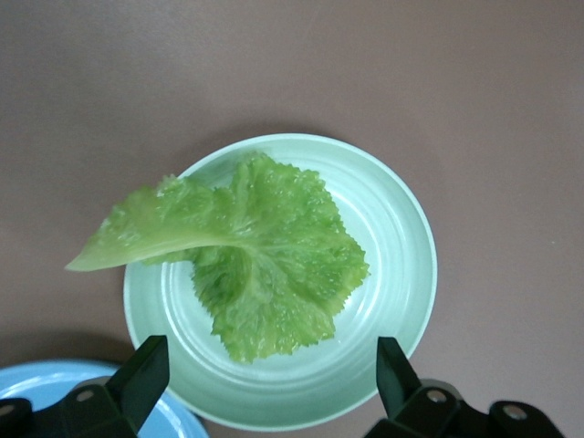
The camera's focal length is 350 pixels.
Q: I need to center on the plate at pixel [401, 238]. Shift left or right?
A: Right
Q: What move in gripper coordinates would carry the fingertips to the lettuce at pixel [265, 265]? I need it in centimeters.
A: Left: 0.8 centimeters, up: 3.1 centimeters, forward: 5.8 centimeters
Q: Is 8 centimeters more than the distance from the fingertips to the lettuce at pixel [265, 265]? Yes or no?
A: Yes
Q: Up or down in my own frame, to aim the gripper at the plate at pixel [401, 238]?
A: Up
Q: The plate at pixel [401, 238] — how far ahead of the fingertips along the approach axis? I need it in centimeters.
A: 8.0 centimeters
